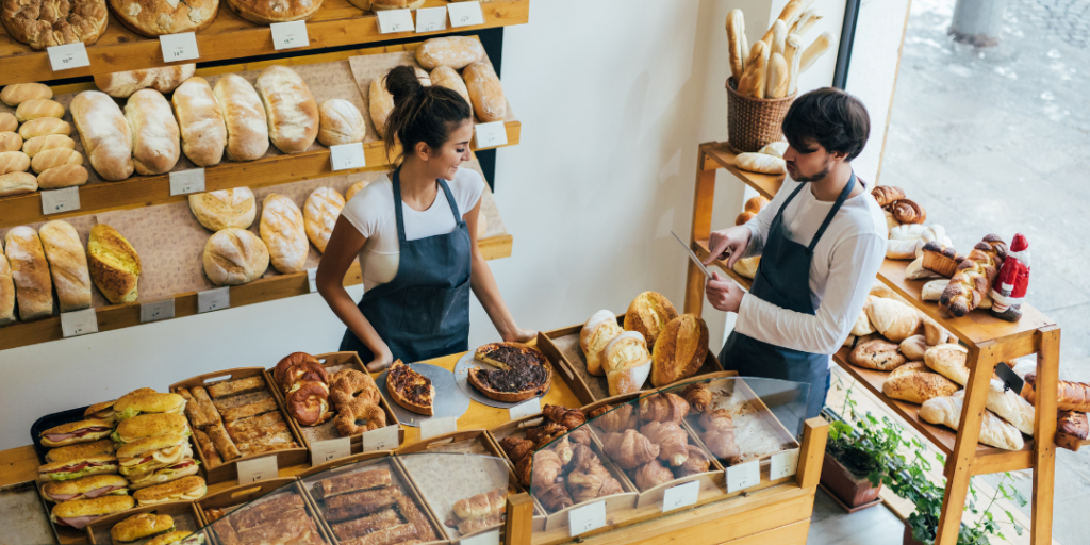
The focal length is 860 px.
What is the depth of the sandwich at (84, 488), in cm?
179.0
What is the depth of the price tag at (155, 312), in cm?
265.6
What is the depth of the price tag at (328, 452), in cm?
198.2
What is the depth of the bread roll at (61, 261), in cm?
255.9
